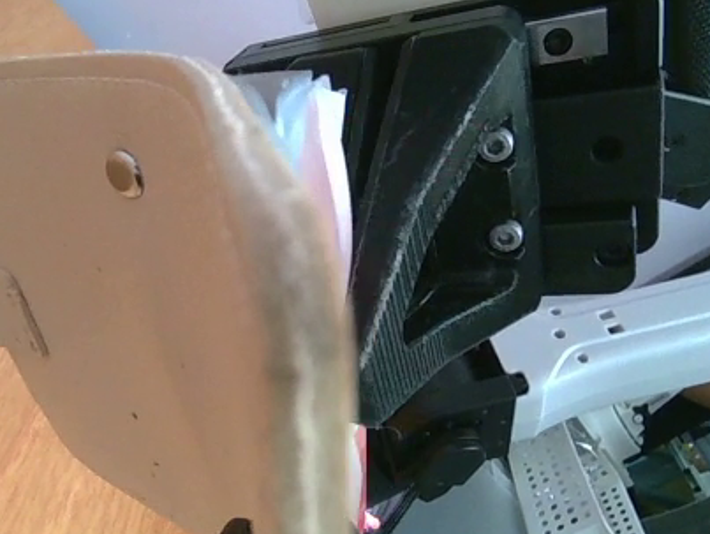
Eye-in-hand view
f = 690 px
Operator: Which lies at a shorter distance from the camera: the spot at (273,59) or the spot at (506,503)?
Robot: The spot at (273,59)
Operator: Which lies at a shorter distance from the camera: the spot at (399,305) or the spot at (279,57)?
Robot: The spot at (399,305)
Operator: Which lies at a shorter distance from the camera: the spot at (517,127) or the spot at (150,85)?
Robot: The spot at (150,85)
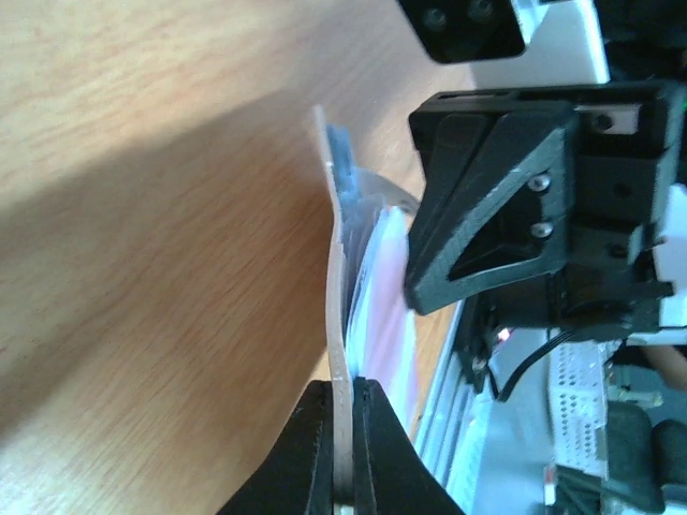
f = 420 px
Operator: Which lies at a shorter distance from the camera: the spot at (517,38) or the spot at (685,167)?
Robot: The spot at (517,38)
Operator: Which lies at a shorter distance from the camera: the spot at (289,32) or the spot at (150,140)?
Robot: The spot at (150,140)
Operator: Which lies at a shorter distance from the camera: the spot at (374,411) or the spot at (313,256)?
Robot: The spot at (374,411)
